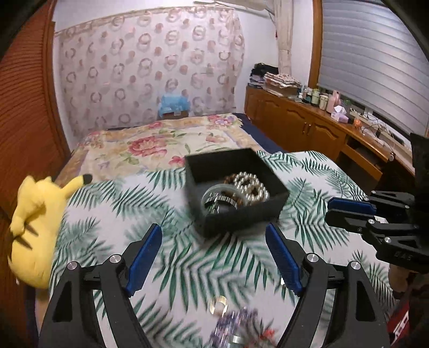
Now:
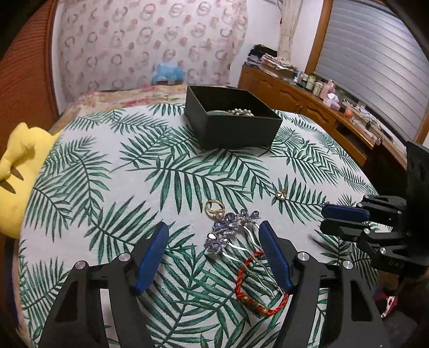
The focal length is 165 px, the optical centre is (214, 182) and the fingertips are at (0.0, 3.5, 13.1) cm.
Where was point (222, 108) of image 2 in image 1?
[225, 174]
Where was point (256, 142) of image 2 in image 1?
[262, 218]
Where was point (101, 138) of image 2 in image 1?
[105, 223]
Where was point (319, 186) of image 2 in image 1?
[328, 253]
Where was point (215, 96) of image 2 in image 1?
[215, 163]
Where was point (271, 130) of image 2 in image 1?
[277, 206]
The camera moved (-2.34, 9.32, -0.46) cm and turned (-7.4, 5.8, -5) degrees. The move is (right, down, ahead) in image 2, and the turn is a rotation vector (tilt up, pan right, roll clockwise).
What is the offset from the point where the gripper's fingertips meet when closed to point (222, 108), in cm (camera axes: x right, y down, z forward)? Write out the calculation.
Same point in image 1: (225, 174)
Lens distortion: too large to triangulate
Depth by eye ≈ 31.3 cm
Right of the camera ≈ 1.7 cm
Down from the camera ≈ -15.0 cm
From the fingertips = (right, down, depth) − fingertips = (1.7, -15.0, 31.3) − (0.0, 3.5, 13.1) = (1.7, -18.5, 18.2) cm
Between the fingers? no
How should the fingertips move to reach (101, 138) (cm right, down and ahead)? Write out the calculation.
Same point in image 1: (105, 223)
Lens distortion: too large to triangulate
Depth by eye ≈ 21.4 cm
Right of the camera ≈ -18.3 cm
Down from the camera ≈ -7.1 cm
From the fingertips = (right, down, depth) − fingertips = (-18.3, -7.1, 21.4) − (0.0, 3.5, 13.1) = (-18.3, -10.6, 8.3) cm
Between the fingers? no
